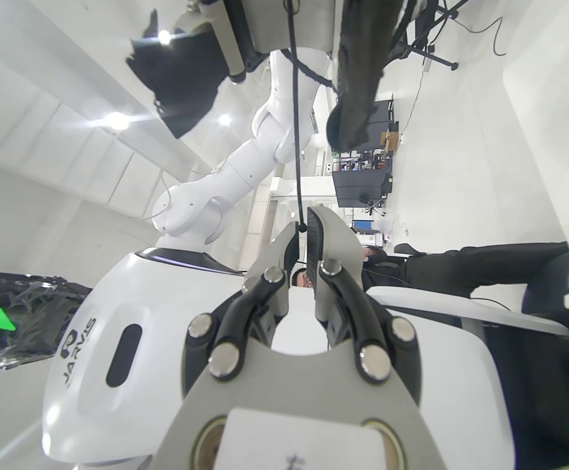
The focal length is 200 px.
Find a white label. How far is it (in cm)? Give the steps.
Location: (258, 439)
Opposite edges: (222, 439), (382, 439)
Apparent size = 382 - 222 = 160 px
Real size ≈ 3.6 cm
Depth = focal length × real size / apparent size = 200 × 3.6 / 160 = 4.5 cm
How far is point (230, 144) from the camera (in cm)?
458.7
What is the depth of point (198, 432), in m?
0.047
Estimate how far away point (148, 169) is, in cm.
389.6
